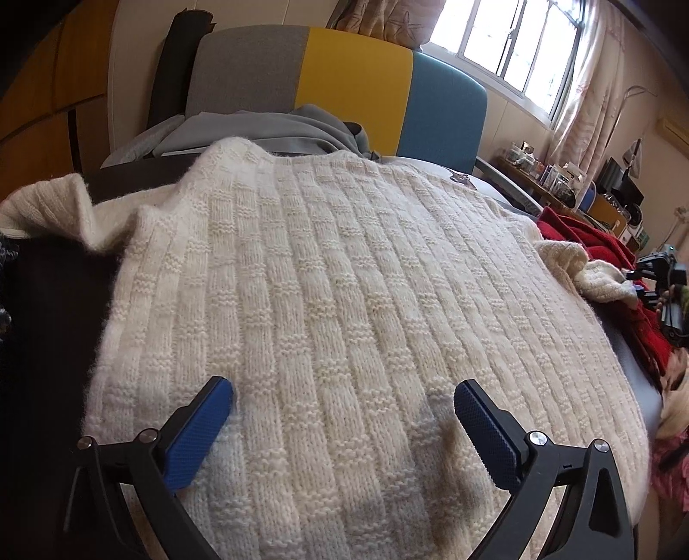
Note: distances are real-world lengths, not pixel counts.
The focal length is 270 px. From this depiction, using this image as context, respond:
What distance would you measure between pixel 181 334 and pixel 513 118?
68.52 inches

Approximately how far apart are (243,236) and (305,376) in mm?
107

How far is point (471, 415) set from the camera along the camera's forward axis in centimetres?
8.7

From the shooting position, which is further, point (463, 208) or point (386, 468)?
point (463, 208)

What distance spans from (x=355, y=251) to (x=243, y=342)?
9.7cm

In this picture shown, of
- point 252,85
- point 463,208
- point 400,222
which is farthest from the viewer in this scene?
point 252,85

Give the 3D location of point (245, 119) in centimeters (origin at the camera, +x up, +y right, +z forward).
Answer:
(45.9, -25.6, 53.4)

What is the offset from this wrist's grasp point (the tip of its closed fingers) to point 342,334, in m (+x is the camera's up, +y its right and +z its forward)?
(0.016, 0.000, 0.000)

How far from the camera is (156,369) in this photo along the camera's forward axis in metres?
0.10

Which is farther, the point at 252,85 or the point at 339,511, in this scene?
the point at 252,85

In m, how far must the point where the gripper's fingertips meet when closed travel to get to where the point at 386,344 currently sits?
0.02

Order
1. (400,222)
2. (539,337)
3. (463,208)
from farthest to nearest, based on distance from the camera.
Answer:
(463,208) > (400,222) > (539,337)

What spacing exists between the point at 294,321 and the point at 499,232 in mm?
273

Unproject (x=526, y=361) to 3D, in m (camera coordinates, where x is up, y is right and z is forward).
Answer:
(-0.042, 0.118, 0.138)

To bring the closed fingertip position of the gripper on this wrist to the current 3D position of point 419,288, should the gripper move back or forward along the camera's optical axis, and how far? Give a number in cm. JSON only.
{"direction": "forward", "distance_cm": 3.4}

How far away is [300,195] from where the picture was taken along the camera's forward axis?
21.9 centimetres

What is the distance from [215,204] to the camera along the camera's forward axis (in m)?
0.17

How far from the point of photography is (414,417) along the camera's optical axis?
10.6cm

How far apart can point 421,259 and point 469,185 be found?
0.72 metres

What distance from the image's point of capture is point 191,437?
0.214 ft

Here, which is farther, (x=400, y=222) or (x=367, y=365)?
(x=400, y=222)

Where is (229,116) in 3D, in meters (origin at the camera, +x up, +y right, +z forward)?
(0.487, -0.308, 0.539)

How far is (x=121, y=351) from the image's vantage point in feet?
0.30

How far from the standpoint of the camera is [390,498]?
0.08 meters

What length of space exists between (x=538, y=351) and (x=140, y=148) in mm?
764

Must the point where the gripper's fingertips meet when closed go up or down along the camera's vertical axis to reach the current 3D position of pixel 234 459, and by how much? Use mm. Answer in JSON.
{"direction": "down", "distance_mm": 28}

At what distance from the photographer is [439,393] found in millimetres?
115
